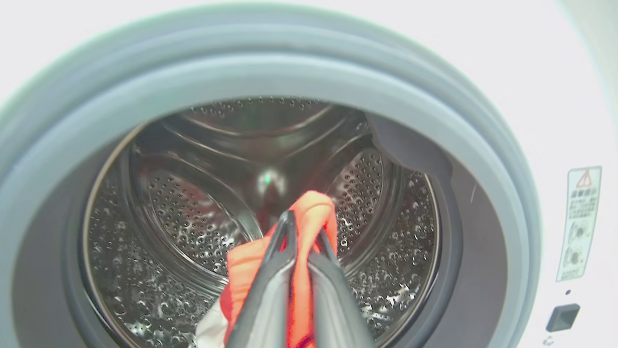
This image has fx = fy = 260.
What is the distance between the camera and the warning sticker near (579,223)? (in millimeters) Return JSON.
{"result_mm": 127}
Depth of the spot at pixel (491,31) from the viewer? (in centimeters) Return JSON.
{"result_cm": 9.5}
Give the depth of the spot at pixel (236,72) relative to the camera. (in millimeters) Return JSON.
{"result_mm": 89}
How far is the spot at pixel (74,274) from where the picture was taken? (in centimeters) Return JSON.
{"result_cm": 16.5}
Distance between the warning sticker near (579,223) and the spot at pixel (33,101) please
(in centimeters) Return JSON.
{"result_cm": 24.3}
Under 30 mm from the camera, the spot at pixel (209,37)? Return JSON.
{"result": false}
